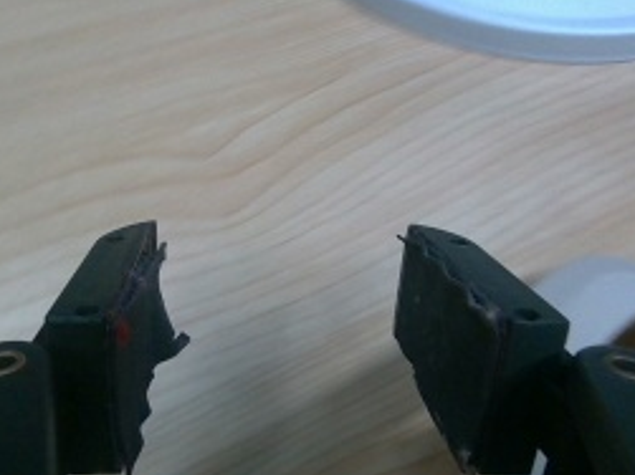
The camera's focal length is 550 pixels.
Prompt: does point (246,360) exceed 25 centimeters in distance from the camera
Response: Nope

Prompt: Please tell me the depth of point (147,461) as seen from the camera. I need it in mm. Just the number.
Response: 127

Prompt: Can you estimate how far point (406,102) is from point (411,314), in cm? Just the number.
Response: 12.0

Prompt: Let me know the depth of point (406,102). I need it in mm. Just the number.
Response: 204

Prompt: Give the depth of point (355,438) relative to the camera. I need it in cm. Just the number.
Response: 13.6

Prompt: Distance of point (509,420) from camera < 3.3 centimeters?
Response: Nope

